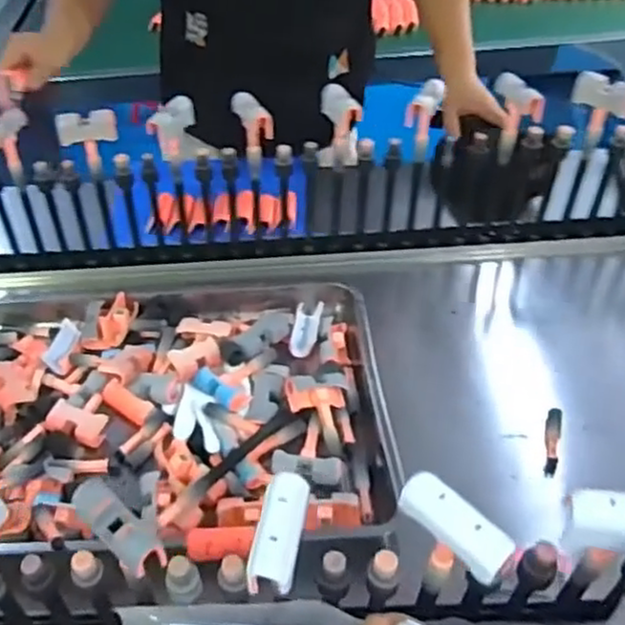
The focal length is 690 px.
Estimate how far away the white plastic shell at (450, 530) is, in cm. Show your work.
Endpoints: (406, 480), (504, 571)
Actual size ≈ 8.9 cm
Size in pixels = √((504 - 406)² + (571 - 480)²) = 134 px
Depth = focal length × actual size / size in pixels = 690 × 8.9 / 134 = 45.8 cm
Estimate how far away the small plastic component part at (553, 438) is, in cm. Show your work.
Endpoints: (555, 407), (549, 478)
Actual size ≈ 8.1 cm
Size in pixels = √((555 - 549)² + (478 - 407)²) = 71 px
Depth = focal length × actual size / size in pixels = 690 × 8.1 / 71 = 78.7 cm
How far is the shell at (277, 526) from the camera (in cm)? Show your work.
Endpoints: (284, 471), (257, 593)
Actual size ≈ 8.3 cm
Size in pixels = √((284 - 257)² + (593 - 471)²) = 125 px
Depth = focal length × actual size / size in pixels = 690 × 8.3 / 125 = 45.8 cm
